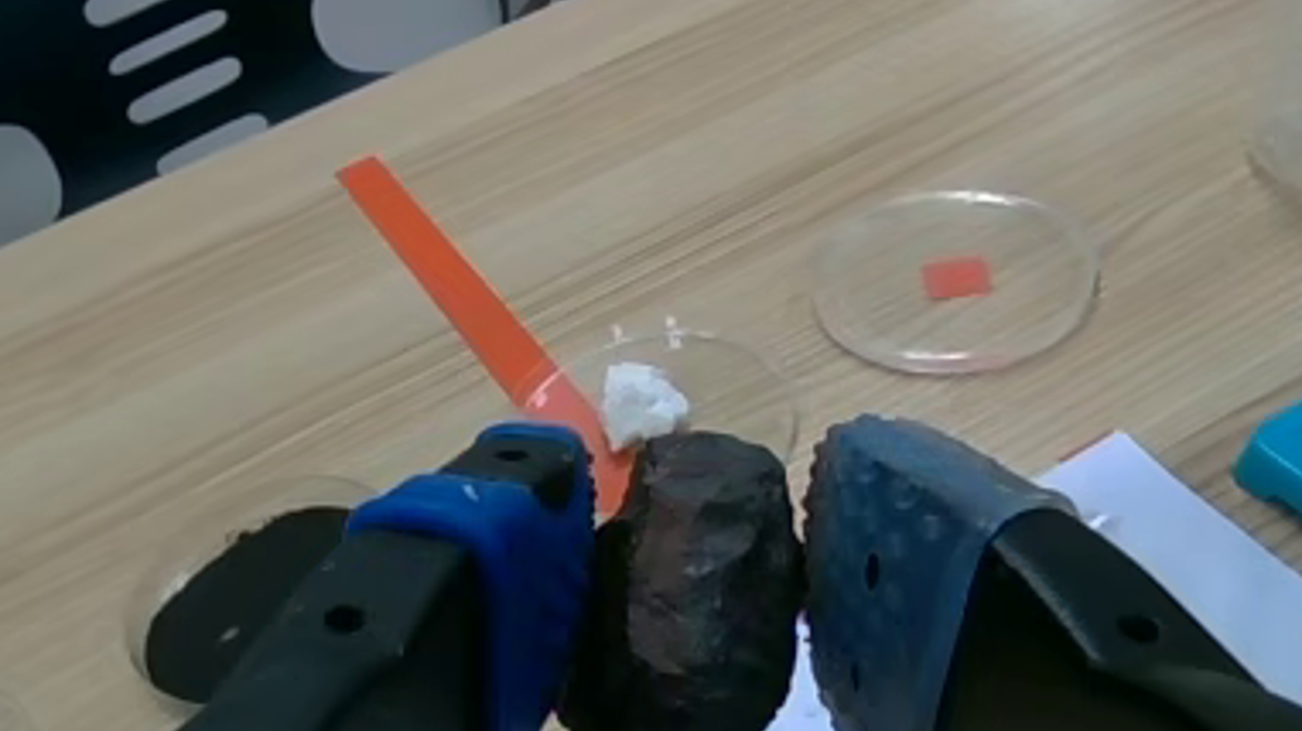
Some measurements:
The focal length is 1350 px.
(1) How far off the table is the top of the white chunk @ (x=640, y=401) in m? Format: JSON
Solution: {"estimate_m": 0.016}
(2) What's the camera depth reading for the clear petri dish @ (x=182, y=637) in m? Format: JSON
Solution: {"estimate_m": 0.398}
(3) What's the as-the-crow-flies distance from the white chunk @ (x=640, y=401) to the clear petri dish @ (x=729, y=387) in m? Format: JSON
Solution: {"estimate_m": 0.035}
